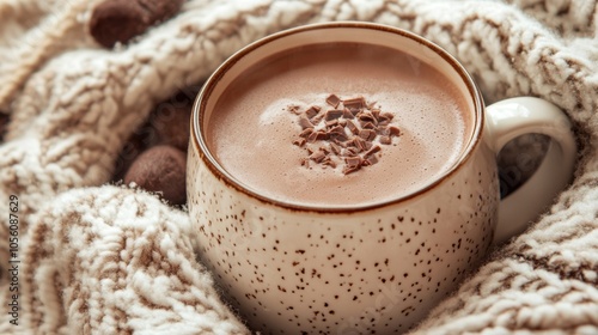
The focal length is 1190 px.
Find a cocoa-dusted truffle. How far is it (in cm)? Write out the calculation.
Position in the image: (160, 172)
Opposite edges: (135, 159), (185, 187)
Apparent span = √((185 − 135)² + (187 − 159)²) = 57 px
Real span ≈ 1.9 cm
Depth = focal length × real span / apparent span = 1190 × 1.9 / 57 = 39.7 cm
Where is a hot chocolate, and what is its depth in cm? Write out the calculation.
Position in the image: (324, 89)
Opposite edges: (207, 129), (470, 120)
Apparent span = √((470 − 207)² + (129 − 120)²) = 263 px
Real span ≈ 7.9 cm
Depth = focal length × real span / apparent span = 1190 × 7.9 / 263 = 35.7 cm
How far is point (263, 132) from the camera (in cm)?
35.3
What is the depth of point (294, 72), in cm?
37.5
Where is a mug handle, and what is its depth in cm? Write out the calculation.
Position in the image: (549, 168)
Opposite edges: (524, 230), (535, 98)
Apparent span = √((535 − 524)² + (230 − 98)²) = 132 px
Real span ≈ 4.0 cm
Depth = focal length × real span / apparent span = 1190 × 4.0 / 132 = 36.1 cm
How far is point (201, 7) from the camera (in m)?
0.423
